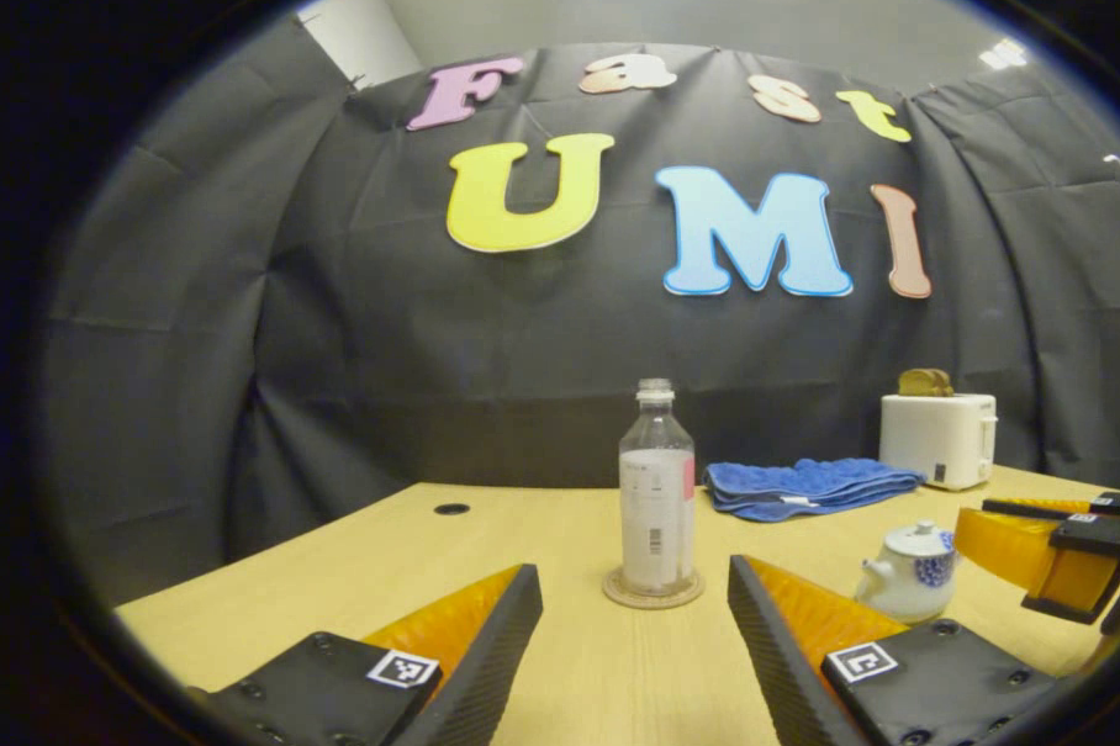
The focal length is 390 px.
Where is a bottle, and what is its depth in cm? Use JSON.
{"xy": [656, 445], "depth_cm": 30.8}
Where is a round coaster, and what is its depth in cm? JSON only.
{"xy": [651, 602], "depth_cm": 29.9}
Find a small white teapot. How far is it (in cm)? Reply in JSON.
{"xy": [903, 587], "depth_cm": 19.6}
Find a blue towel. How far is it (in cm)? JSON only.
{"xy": [815, 488], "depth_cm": 53.1}
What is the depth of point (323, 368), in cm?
64.3
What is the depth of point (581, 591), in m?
0.33
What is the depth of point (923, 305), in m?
0.69
